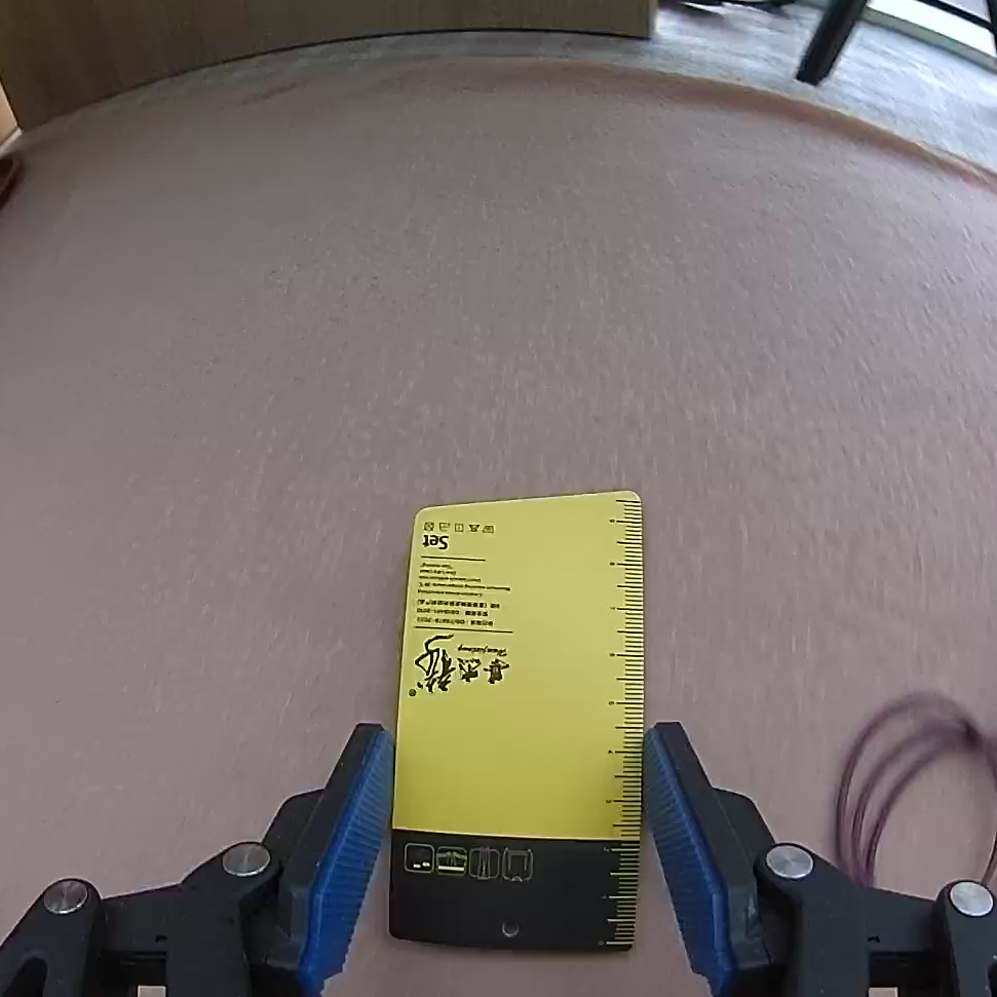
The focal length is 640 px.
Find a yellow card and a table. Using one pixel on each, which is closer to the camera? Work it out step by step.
Yellow card: pixel (519, 684), depth ≈ 11.9 cm
Table: pixel (513, 326), depth ≈ 15.9 cm
Comparison: 11.9 < 15.9
Closer: yellow card
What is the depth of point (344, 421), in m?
0.155
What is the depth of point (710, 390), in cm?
14.7
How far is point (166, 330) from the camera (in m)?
0.177
